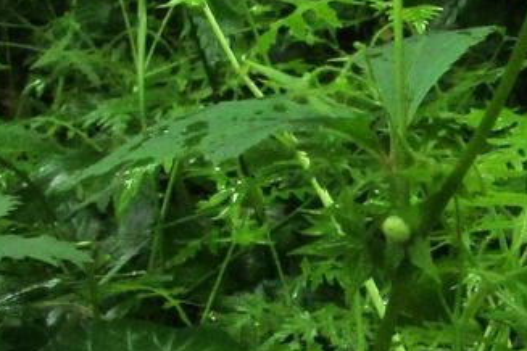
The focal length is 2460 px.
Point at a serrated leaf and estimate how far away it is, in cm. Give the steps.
Position in the image: (211, 132)
Edge pixels: (73, 176), (347, 113)
Span in pixels = √((347 − 73)² + (176 − 113)²) = 281 px
Actual span ≈ 10.9 cm
Depth = focal length × actual span ÷ span in pixels = 2460 × 10.9 ÷ 281 = 95.4 cm
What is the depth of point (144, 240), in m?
1.587
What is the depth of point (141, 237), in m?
1.593
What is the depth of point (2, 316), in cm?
143.0
